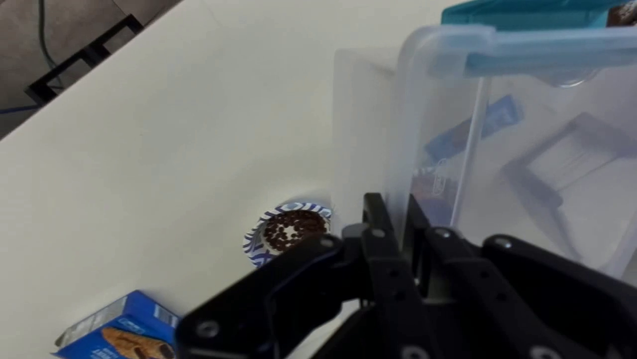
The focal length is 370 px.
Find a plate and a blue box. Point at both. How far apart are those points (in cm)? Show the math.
Plate: at (253, 245), depth: about 52.6 cm
Blue box: at (124, 331), depth: about 55.7 cm
Difference in the image plane: about 24.5 cm
Depth difference = 55.7 - 52.6 = 3.1 cm
Distance = sqrt(difference in the image plane^2 + depth difference^2) = sqrt(24.5^2 + 3.1^2) = 24.7 cm
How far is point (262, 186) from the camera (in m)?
0.50
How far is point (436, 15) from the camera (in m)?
0.41
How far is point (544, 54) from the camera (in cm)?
12.9
